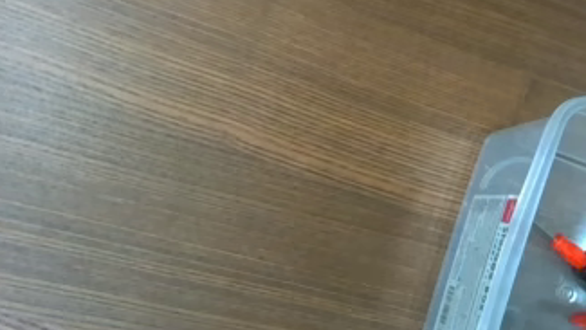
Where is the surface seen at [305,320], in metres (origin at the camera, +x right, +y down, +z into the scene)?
(0.008, 0.089, 0.339)

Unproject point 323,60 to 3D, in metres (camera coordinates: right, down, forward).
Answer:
(0.018, -0.061, 0.341)

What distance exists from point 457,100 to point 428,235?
0.084 meters

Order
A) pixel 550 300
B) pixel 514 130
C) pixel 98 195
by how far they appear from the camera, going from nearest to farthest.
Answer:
1. pixel 514 130
2. pixel 98 195
3. pixel 550 300

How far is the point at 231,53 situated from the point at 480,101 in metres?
0.152

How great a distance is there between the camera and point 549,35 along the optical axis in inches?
13.96

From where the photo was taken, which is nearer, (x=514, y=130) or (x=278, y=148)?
(x=514, y=130)

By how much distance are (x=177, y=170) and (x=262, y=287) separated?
8.1cm

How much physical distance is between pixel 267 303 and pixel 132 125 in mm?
125

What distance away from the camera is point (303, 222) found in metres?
0.339

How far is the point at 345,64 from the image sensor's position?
0.342 metres

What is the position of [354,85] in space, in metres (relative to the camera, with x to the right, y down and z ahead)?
(0.037, -0.047, 0.343)

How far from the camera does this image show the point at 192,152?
333mm

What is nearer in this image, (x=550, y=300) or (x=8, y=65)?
(x=8, y=65)

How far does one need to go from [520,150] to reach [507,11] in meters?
0.117

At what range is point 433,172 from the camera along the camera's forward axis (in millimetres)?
347

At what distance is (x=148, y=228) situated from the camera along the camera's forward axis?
331 millimetres

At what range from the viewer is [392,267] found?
344 millimetres

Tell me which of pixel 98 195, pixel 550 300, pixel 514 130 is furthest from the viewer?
pixel 550 300

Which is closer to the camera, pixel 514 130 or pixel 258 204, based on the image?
pixel 514 130

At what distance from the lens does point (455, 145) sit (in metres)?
0.349

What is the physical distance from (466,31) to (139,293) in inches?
9.57

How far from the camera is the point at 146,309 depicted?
0.330m
